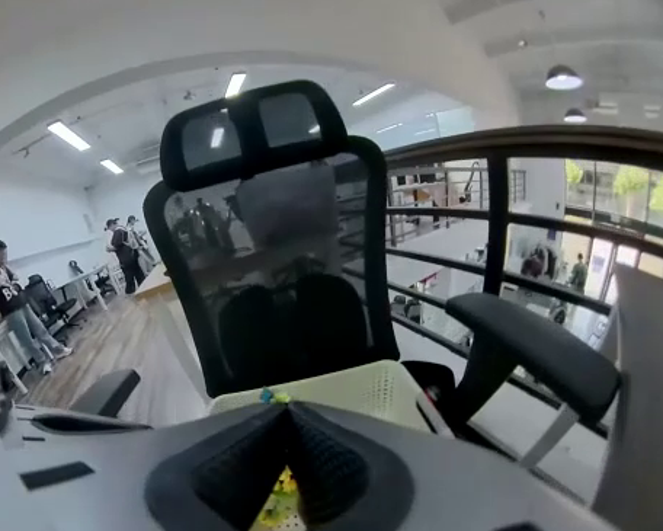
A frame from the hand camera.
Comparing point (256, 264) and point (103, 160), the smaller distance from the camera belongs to point (256, 264).
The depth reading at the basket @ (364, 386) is 0.38 m.
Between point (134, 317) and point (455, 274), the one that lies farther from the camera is point (455, 274).
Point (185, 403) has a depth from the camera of 0.99 m.
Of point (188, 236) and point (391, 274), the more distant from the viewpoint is point (391, 274).
